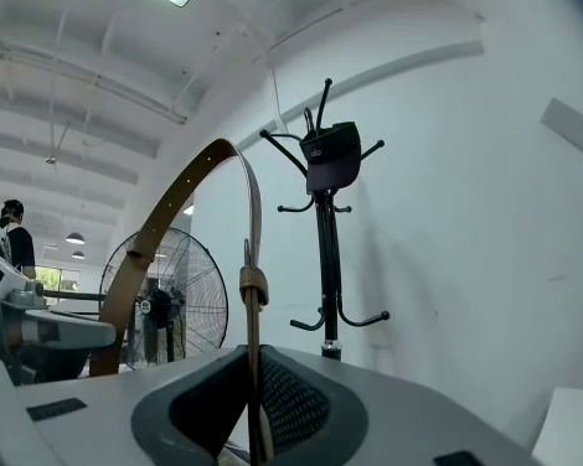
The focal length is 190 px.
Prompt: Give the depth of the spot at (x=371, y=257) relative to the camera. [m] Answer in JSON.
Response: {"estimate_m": 0.706}

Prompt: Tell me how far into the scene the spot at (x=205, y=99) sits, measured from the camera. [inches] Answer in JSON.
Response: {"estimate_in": 77.6}

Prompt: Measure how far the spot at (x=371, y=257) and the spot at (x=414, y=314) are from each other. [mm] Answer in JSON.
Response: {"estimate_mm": 254}

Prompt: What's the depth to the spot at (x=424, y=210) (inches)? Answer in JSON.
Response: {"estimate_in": 25.4}

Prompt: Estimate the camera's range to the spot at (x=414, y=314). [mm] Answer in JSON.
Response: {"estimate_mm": 571}

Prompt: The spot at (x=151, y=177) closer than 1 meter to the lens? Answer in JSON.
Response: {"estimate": false}

